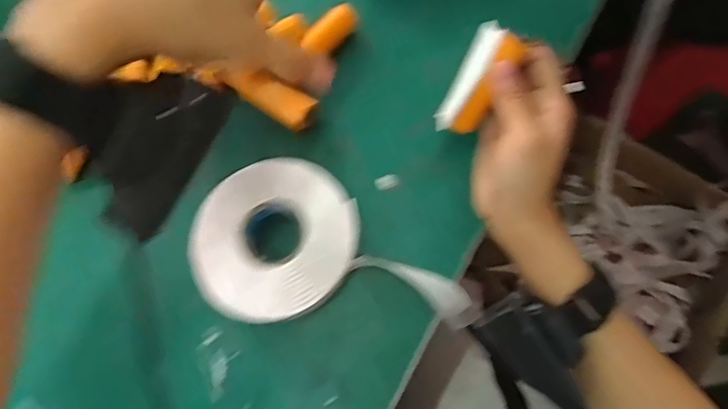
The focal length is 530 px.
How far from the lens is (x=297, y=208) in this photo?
351 mm

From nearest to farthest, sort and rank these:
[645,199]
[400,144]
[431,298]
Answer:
[431,298], [400,144], [645,199]

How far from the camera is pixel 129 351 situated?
1.149 ft

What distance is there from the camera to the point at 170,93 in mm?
207

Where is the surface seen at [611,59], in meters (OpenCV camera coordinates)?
(0.339, -0.198, 0.680)

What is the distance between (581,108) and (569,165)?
4.39 inches

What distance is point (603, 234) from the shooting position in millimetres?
794

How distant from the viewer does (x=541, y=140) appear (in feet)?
1.014

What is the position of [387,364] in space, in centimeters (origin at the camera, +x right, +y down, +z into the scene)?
(1.7, 10.4, 35.9)

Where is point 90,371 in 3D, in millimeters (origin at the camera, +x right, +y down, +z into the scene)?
(-167, 100, 349)

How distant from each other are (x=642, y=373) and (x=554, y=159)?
14.5 cm

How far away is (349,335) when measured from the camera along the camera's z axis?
363 mm

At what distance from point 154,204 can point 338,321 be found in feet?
0.578

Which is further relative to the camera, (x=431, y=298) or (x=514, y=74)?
(x=431, y=298)

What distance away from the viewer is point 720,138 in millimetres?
1039

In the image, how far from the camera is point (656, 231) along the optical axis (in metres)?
0.753

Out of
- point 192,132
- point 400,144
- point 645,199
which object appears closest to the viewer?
point 192,132

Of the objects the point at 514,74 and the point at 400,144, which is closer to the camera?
the point at 514,74

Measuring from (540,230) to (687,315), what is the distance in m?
0.588

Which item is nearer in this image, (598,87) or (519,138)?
(519,138)

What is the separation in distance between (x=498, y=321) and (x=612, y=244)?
551mm

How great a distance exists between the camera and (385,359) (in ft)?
1.182
